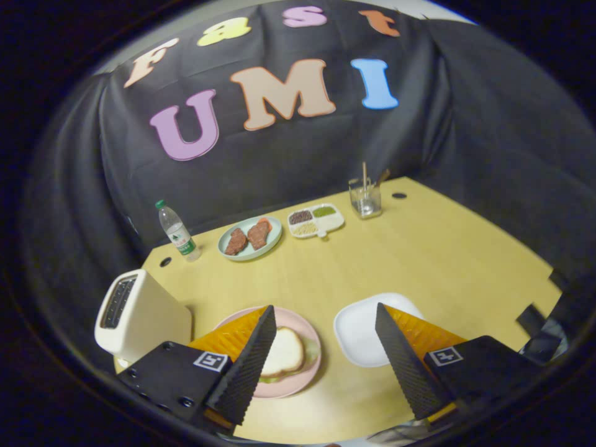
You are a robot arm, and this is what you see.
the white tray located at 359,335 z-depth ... 0.25 m
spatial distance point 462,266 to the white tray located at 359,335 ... 0.27 m
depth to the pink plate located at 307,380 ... 0.20 m
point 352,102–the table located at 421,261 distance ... 0.76 m
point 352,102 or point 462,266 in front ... point 462,266
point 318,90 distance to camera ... 0.65 m
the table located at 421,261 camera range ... 0.36 m
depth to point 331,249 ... 0.49 m
